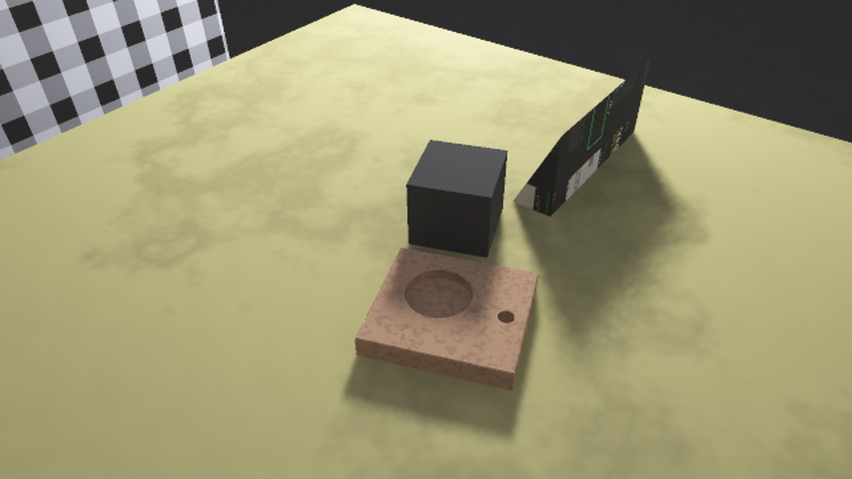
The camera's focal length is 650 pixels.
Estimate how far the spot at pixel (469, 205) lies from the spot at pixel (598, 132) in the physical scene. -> 99 millimetres
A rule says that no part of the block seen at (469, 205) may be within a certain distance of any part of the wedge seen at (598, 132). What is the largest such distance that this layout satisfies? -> 9 millimetres
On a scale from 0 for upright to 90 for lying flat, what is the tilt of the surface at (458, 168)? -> 90°
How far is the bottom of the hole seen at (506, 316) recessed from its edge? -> 4 millimetres
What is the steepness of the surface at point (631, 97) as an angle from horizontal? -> 90°
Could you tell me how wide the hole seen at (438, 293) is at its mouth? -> 30 millimetres
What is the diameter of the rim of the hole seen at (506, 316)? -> 7 millimetres
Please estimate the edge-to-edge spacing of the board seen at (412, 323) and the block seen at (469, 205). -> 14 millimetres
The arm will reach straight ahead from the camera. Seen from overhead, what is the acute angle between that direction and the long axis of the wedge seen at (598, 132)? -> 38°
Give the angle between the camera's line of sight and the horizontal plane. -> 40°
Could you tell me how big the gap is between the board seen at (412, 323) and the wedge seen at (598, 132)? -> 56 millimetres
